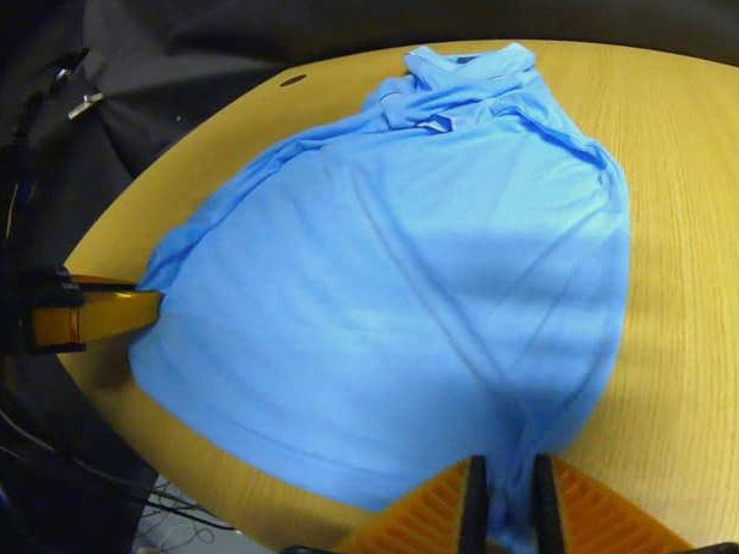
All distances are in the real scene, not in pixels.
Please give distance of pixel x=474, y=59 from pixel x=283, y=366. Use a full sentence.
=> The segment joining pixel x=474, y=59 and pixel x=283, y=366 has a length of 45.4 cm.
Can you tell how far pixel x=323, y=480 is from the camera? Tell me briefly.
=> The depth of pixel x=323, y=480 is 14.9 cm.
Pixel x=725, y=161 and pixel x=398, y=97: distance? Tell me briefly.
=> Pixel x=725, y=161 and pixel x=398, y=97 are 29.5 cm apart.
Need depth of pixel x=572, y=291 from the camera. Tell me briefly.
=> Measured from the camera, pixel x=572, y=291 is 16.3 cm away.
